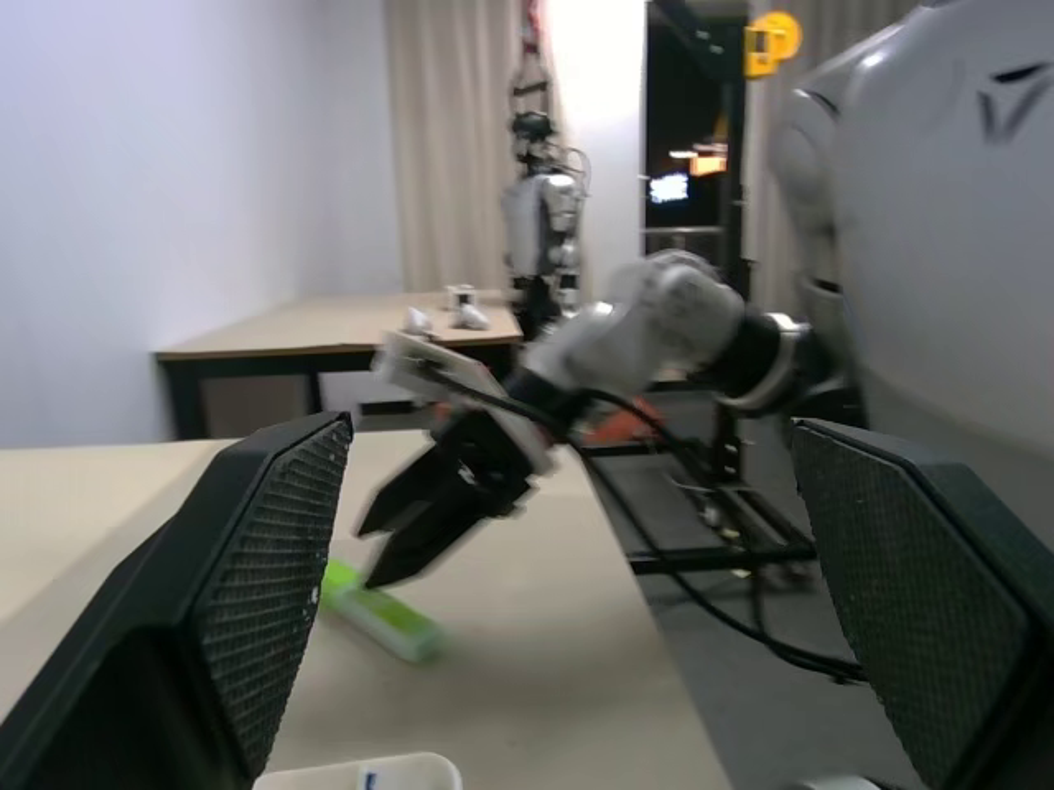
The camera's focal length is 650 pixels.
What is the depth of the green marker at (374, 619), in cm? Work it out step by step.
True size ≈ 2.5 cm
Edge pixels: (365, 634), (390, 595)
Apparent size = sqrt((390 - 365)^2 + (634 - 595)^2) = 46 px
Depth = focal length * true size / apparent size = 650 * 2.5 / 46 = 35.3 cm
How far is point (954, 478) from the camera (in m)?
0.072
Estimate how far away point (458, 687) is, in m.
0.332
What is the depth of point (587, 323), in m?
0.367
